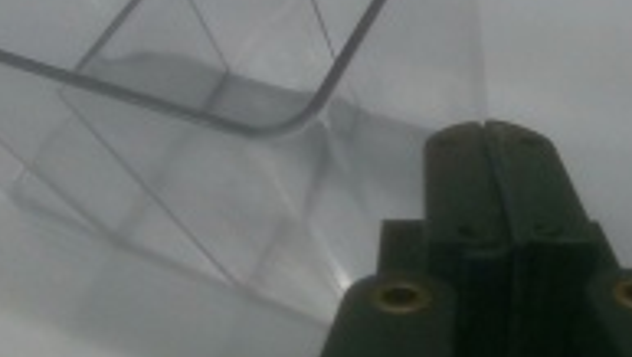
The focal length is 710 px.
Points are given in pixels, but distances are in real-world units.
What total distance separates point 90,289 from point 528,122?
121 millimetres

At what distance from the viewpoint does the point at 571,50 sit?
0.19m

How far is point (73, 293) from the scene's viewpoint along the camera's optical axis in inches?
7.65

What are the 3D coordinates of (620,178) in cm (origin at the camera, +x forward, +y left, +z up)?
(16.8, -7.5, 0.0)

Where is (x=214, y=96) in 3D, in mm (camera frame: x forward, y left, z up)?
(209, 28, 24)

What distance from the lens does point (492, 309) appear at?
0.08 metres

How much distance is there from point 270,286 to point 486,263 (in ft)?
0.32

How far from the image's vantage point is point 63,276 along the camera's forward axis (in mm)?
198

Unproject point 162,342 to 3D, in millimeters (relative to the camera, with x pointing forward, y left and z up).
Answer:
(180, 36, -39)

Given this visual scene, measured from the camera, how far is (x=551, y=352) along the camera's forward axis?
76 millimetres

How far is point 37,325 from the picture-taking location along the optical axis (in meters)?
0.19

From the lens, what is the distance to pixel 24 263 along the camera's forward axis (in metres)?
0.20

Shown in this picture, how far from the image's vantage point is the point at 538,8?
204 mm

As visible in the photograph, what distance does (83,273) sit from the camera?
0.645ft
